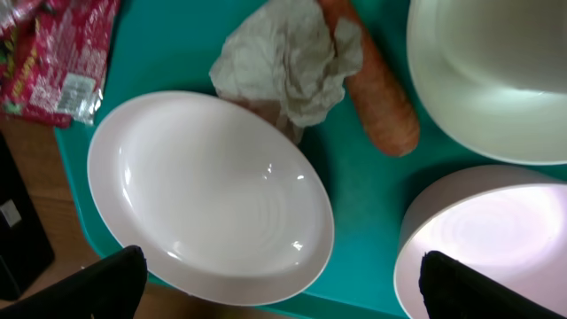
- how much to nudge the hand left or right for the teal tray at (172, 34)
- Around 71 millimetres to the left.
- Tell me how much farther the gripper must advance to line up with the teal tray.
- It's 128 millimetres.
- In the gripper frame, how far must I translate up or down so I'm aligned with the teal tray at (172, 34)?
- The up/down move of the end effector in its own frame that lines it up with the teal tray at (172, 34) is 64 millimetres up.
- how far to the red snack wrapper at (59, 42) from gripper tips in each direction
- Approximately 138 millimetres to the left, 60 millimetres up and 119 millimetres forward.
